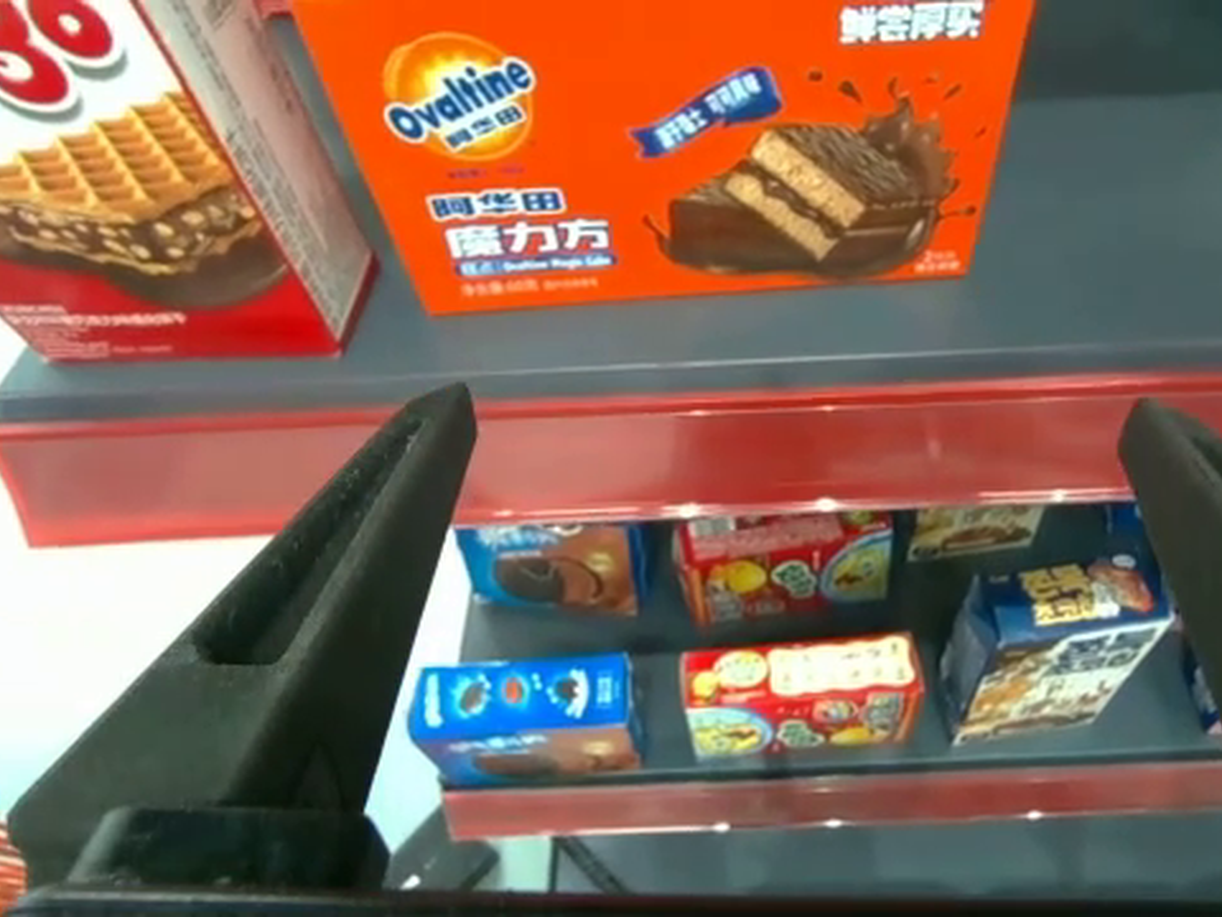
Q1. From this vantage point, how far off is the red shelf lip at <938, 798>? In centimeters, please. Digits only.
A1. 56.6

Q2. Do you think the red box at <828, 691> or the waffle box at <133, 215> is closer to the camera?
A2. waffle box

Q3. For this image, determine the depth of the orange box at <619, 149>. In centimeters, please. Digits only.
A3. 22.2

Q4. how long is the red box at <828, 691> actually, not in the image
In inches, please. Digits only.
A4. 5.8

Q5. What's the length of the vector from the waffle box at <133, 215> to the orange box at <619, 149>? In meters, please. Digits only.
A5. 0.125

